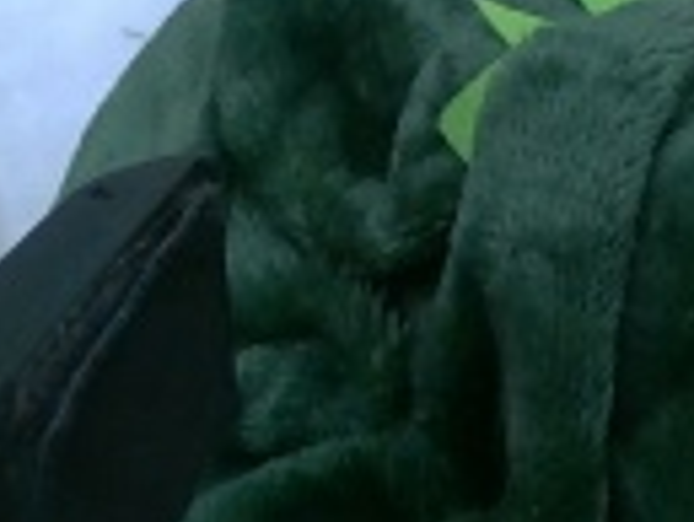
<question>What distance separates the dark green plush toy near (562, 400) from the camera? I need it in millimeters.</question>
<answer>121 millimeters</answer>
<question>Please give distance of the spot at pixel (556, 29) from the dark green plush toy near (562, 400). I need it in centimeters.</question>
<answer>4.4 centimeters</answer>
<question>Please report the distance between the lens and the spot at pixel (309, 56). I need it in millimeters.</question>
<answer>181 millimeters</answer>
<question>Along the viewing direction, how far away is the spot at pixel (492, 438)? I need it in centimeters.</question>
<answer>13.7 centimeters</answer>
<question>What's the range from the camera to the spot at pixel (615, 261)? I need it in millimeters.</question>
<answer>122 millimeters</answer>
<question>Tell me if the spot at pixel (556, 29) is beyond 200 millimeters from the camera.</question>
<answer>No</answer>
